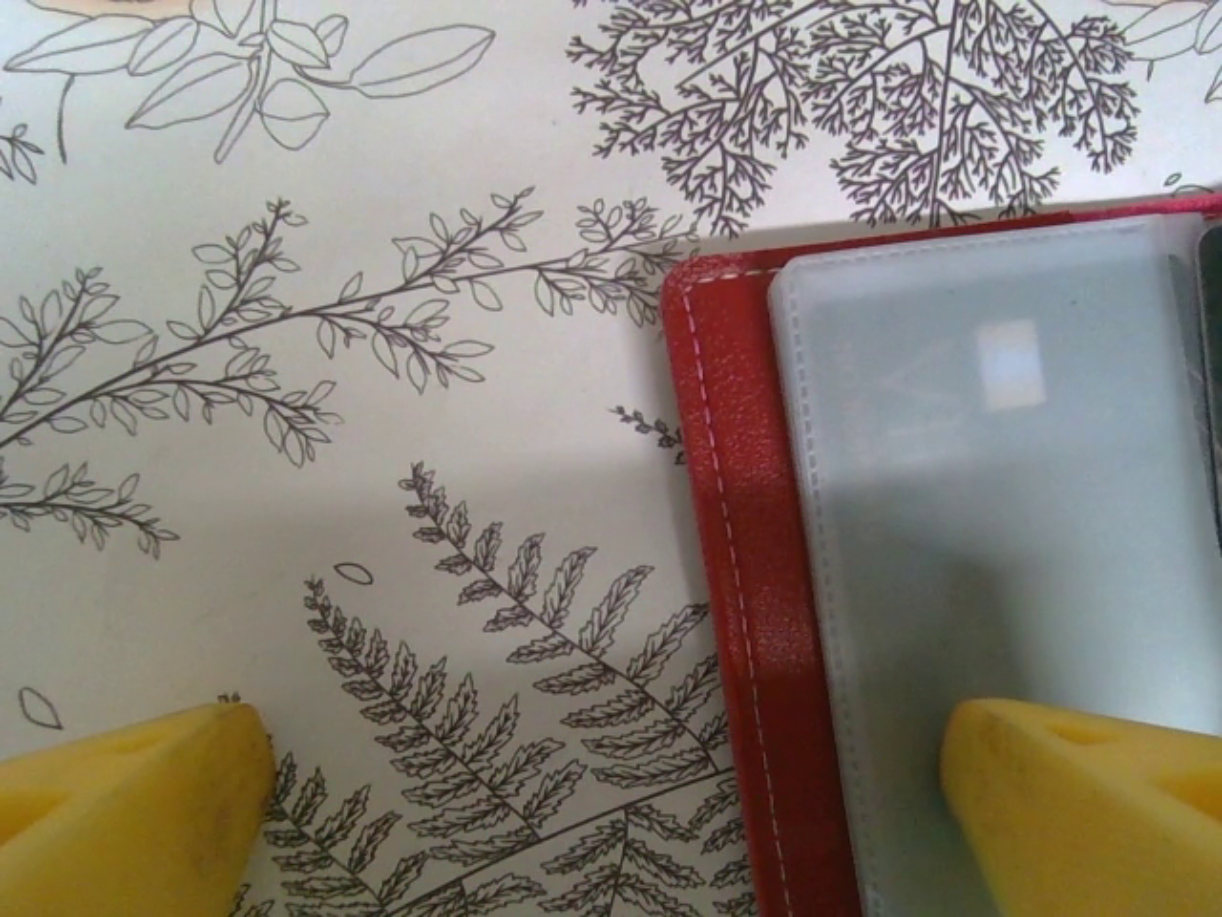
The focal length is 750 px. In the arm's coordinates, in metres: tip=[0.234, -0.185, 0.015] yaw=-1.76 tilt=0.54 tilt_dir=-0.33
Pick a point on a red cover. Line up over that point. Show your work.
Red cover: at (715, 297)
Spot straight below the gripper: (628, 722)
Error right in the picture ≈ 0.011 m
Error up in the picture ≈ 0.054 m
Picture right, in the arm's axes = (cos(yaw), sin(yaw)) = (cos(-1.76), sin(-1.76)) = (-0.188, -0.982)
Picture up, in the arm's axes = (-sin(yaw), cos(yaw)) = (0.982, -0.188)
Move = error right · picture right + error up · picture up = 0.011 · (-0.188, -0.982) + 0.054 · (0.982, -0.188) = (0.051, -0.021) m
Target = tip + move = (0.234, -0.185) + (0.051, -0.021) = (0.285, -0.206) m
Distance to move = √(0.051² + (-0.021)²) = 0.055 m
Lined up before moving (within 0.02 m)? 0.055 ≥ 0.02, so no
